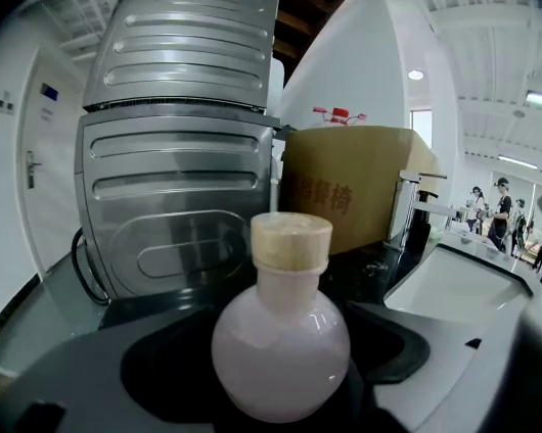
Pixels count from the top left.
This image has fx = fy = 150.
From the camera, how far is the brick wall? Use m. not in view
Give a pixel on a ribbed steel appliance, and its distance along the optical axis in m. x=177, y=161, 0.323m
